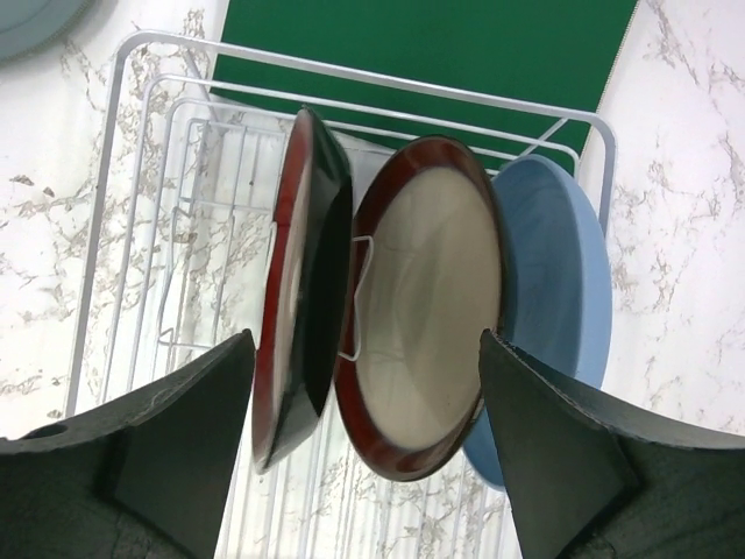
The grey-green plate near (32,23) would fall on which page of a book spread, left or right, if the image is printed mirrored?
right
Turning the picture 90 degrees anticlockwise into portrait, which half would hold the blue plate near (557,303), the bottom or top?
top
